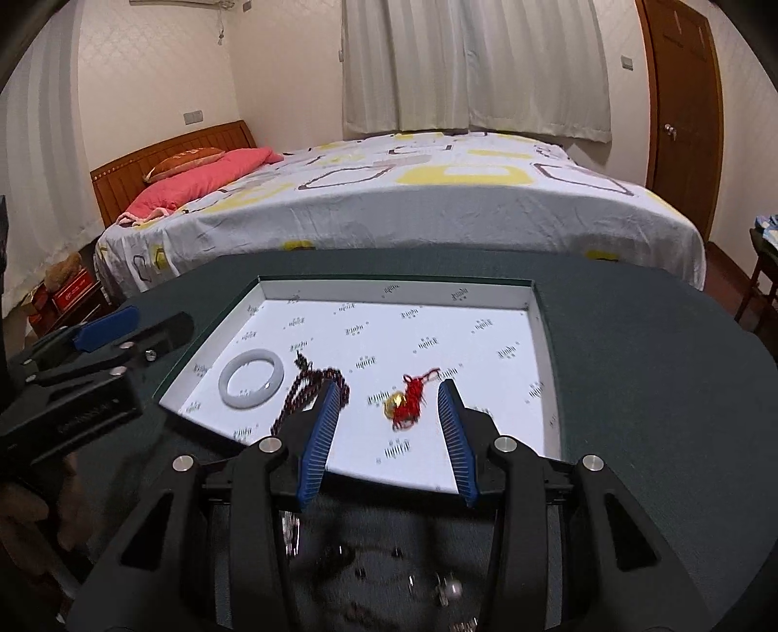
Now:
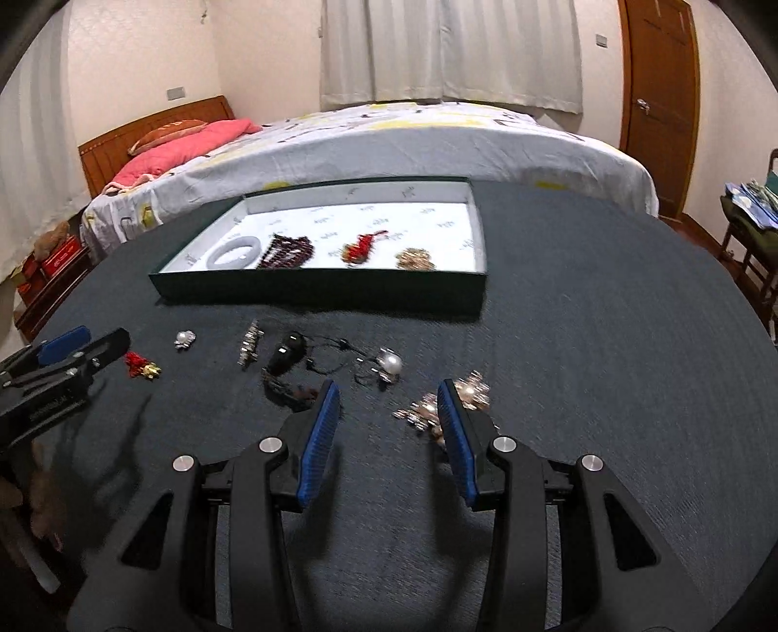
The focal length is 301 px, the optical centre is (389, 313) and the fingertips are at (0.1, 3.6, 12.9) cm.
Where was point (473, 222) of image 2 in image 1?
[539, 349]
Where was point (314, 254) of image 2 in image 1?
[350, 398]
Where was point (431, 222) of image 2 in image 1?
[489, 348]
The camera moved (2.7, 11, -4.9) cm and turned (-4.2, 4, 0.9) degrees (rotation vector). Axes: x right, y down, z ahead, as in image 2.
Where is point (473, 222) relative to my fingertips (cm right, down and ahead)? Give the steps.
Same point in image 1: (539, 349)
Lens distortion: too large to triangulate
Depth by eye ≈ 28.1 cm
Right of the camera ≈ 8.4 cm
Down from the camera ≈ -9.0 cm
Offset = (right, down, depth) - fingertips = (8.4, -9.0, 28.1) - (0.1, 3.6, 12.9) = (8.3, -12.6, 15.2) cm
Between the fingers? no
